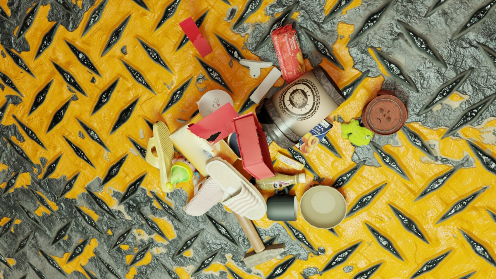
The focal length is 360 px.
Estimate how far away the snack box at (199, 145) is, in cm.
116.6
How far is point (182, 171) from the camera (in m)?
1.177
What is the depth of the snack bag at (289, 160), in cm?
118.8
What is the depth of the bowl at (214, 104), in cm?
117.7
